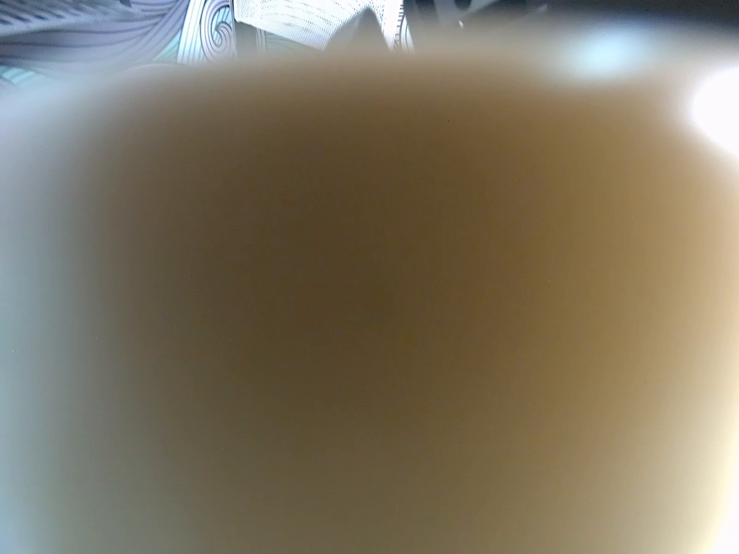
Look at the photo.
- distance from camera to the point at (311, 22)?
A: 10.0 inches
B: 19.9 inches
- B
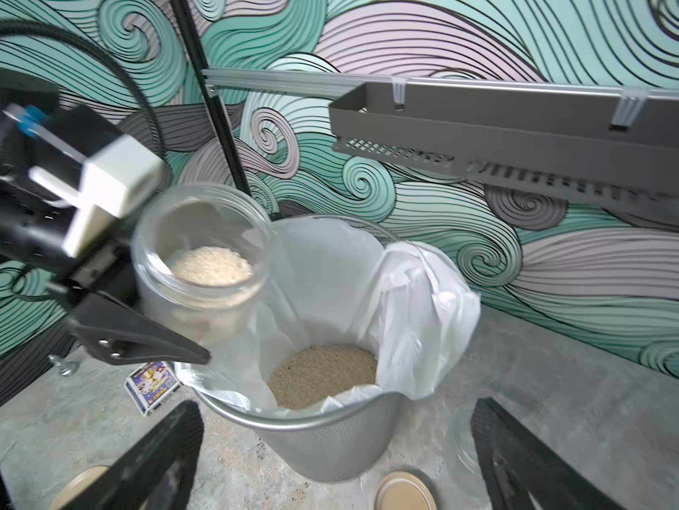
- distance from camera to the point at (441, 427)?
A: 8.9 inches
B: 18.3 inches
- B
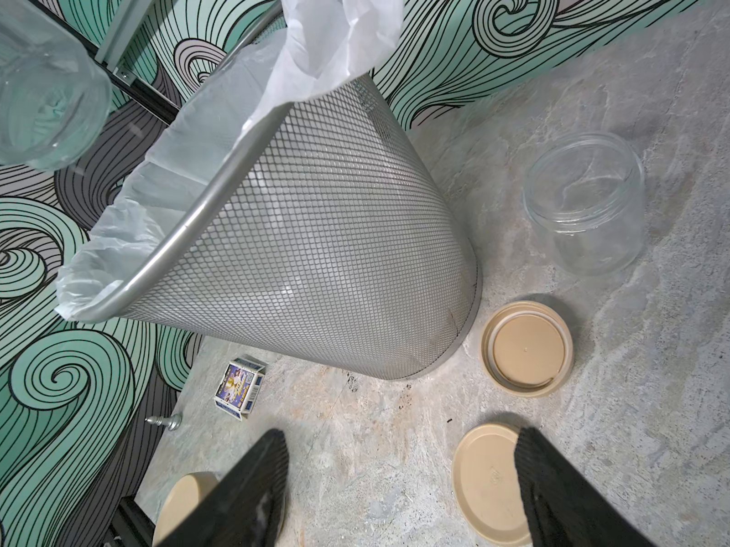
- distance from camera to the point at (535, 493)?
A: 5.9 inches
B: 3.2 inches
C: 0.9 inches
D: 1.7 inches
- B
